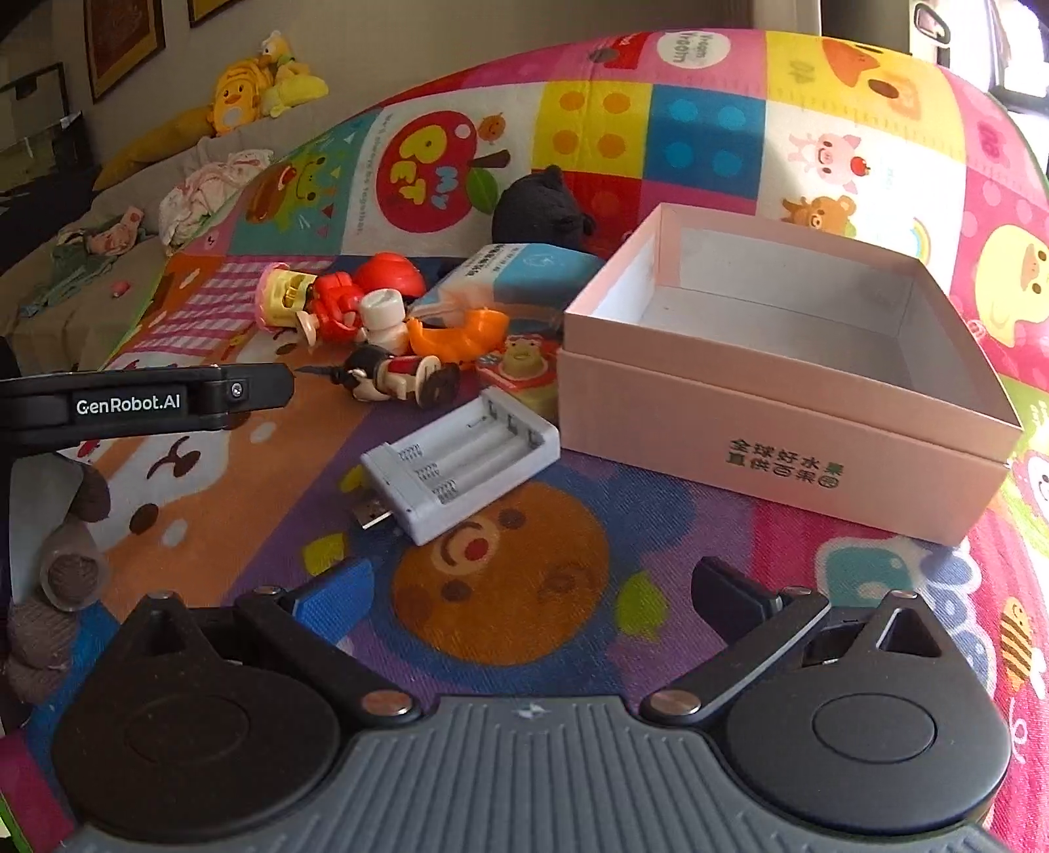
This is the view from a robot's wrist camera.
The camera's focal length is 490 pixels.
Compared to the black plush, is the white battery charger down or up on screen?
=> down
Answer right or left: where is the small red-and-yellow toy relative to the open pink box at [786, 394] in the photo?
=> left
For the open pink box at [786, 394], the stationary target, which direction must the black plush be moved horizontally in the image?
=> right
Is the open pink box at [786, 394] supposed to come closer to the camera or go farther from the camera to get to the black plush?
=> farther
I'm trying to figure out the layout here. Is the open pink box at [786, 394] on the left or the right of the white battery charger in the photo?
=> right
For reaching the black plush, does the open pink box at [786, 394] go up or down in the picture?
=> up
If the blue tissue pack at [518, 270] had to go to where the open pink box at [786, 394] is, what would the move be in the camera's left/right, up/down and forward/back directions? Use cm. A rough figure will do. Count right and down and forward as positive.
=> 10, 8, -12
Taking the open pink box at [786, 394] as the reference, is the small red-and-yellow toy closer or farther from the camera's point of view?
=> farther
